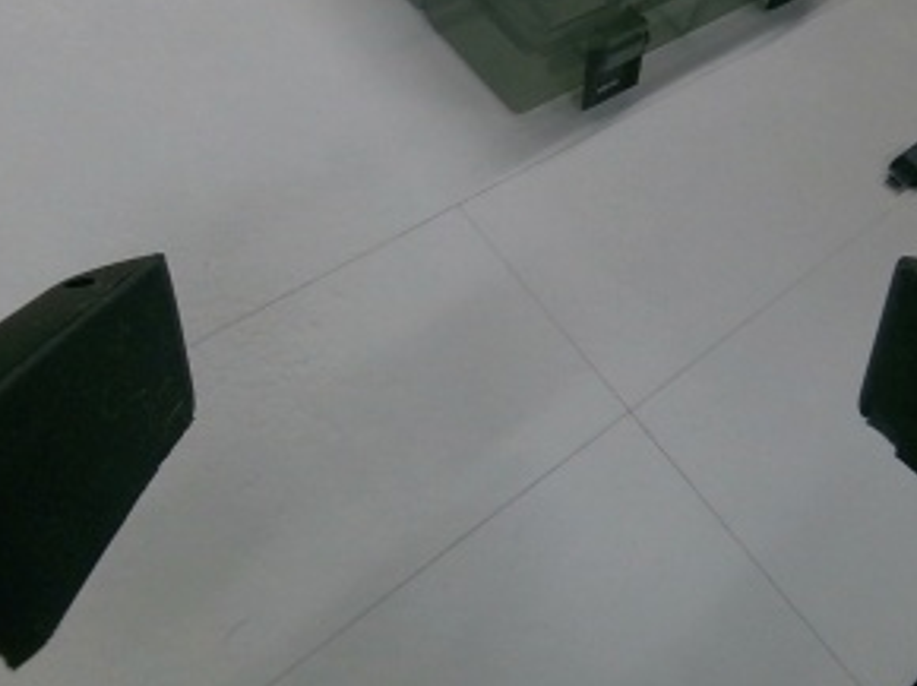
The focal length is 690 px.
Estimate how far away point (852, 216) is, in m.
0.27
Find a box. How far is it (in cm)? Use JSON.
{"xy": [551, 23], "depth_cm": 22.6}
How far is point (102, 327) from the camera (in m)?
0.07
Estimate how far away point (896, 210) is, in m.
0.27
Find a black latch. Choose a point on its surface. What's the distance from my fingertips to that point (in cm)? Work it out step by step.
Where the fingertips would meet: at (511, 308), depth ≈ 10.8 cm
Black latch: at (621, 39), depth ≈ 24.5 cm
Ahead = object depth - fingertip depth = 24.5 - 10.8 = 13.7 cm
Right of the fingertips ≈ 4.6 cm
Down from the fingertips ≈ -10.3 cm
Straight-line distance = sqrt(ahead^2 + right^2 + down^2) = sqrt(13.7^2 + 4.6^2 + (-10.3)^2) = 17.7 cm
